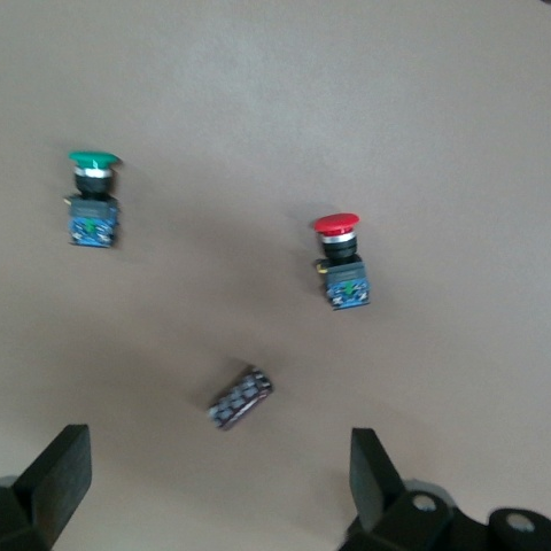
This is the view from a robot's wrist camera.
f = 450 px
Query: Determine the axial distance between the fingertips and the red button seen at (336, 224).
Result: Moving straight along its axis, the tool tip reaches the level of the red button seen at (336, 224) after 209 mm.
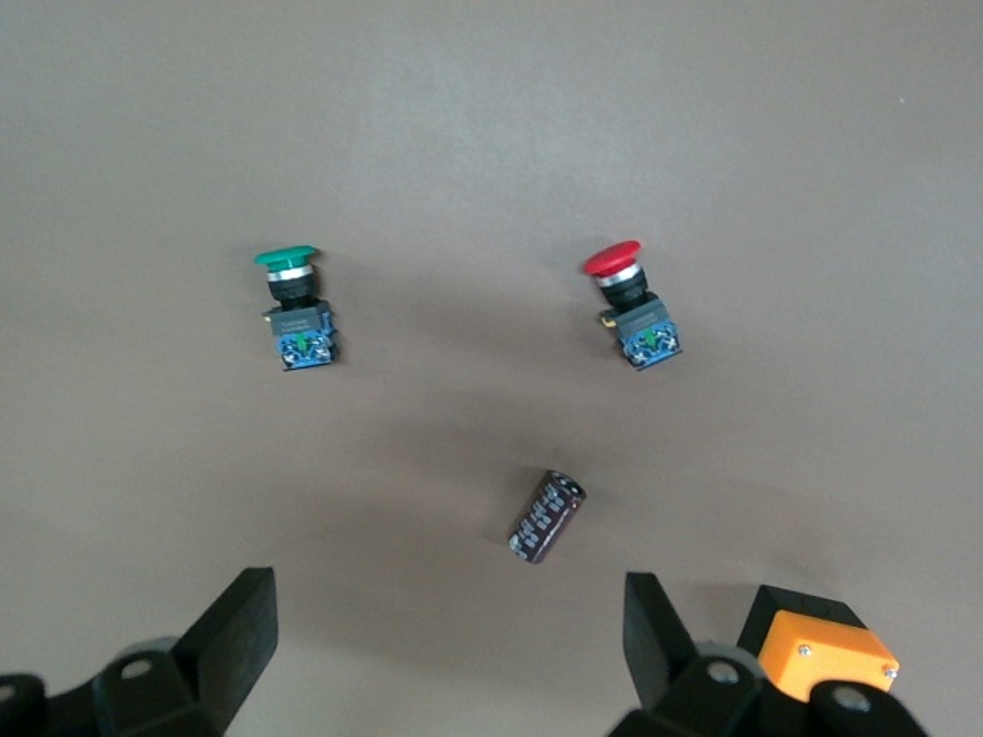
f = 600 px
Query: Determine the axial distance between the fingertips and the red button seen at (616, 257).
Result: Moving straight along its axis, the tool tip reaches the level of the red button seen at (616, 257) after 213 mm.
